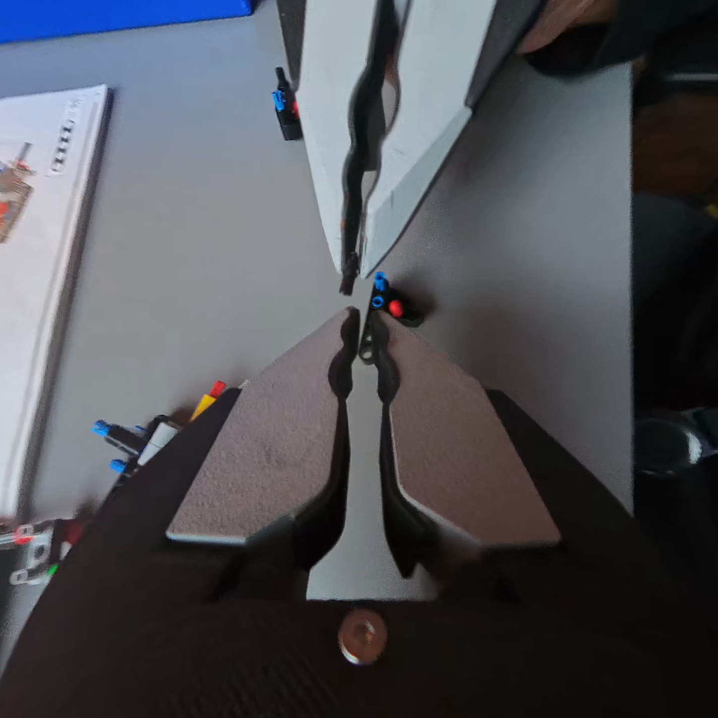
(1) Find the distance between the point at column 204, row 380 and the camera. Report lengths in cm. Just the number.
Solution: 19.8
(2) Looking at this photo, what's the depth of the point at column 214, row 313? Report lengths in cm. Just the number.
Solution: 20.8
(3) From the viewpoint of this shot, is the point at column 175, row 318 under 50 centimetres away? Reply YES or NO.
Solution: YES.
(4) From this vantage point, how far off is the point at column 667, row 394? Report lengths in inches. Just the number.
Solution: 7.7
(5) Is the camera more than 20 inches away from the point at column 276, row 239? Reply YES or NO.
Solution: NO.
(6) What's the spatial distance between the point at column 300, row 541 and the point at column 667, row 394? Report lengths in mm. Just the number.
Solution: 205
